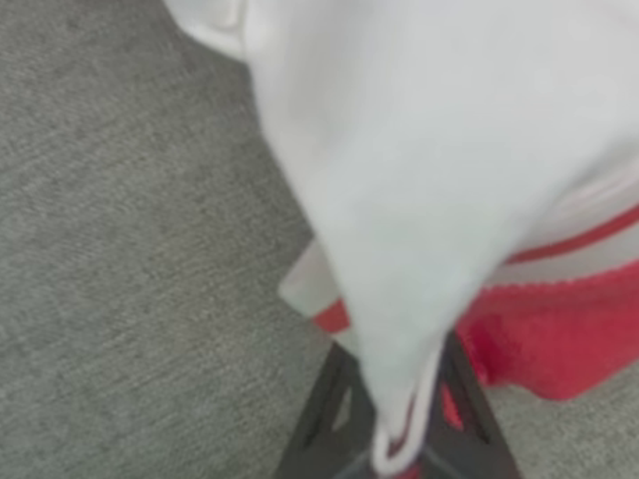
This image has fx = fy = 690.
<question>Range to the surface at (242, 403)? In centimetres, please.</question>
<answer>Depth: 12.4 cm.</answer>
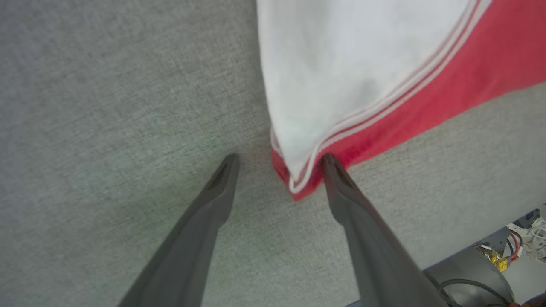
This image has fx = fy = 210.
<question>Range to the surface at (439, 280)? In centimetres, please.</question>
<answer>Depth: 29.4 cm.</answer>
